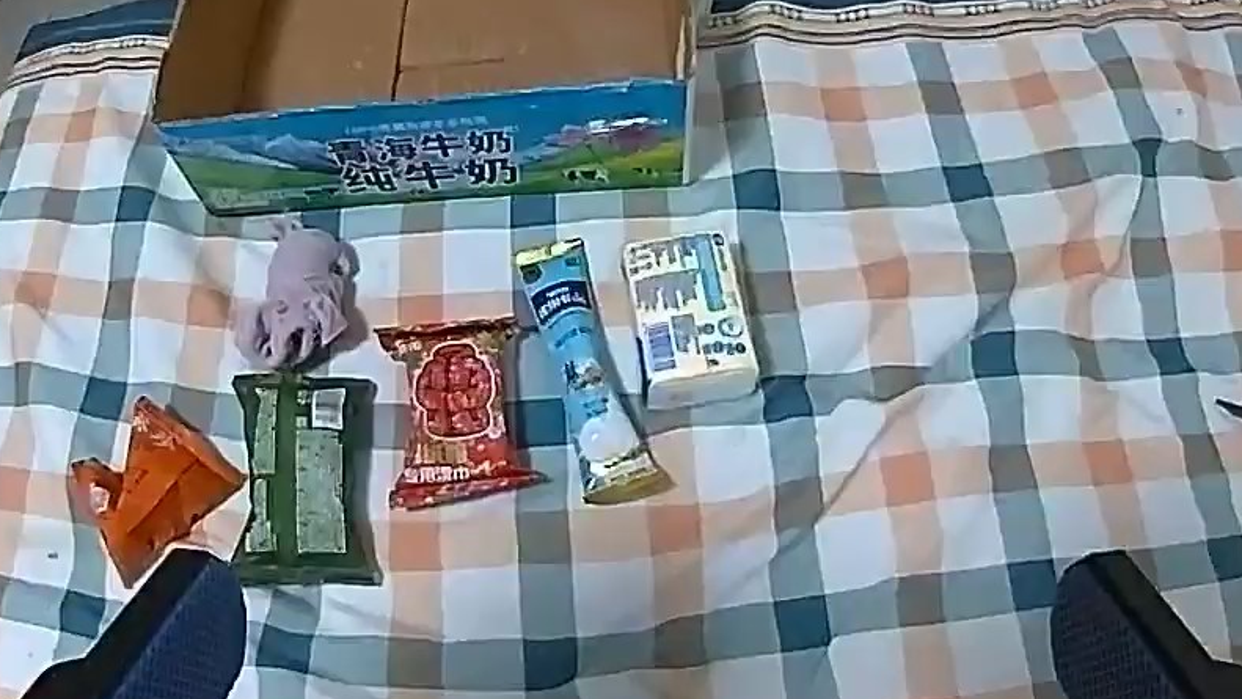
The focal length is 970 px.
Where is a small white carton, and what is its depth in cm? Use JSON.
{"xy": [691, 318], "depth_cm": 53.6}
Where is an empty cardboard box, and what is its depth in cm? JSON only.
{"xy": [437, 16], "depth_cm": 69.4}
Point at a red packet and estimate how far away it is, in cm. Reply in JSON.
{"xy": [456, 412], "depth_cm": 52.7}
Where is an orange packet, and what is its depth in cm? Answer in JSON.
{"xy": [157, 483], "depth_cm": 48.3}
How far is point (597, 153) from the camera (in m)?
0.584
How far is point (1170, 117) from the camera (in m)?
0.621
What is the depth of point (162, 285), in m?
0.581
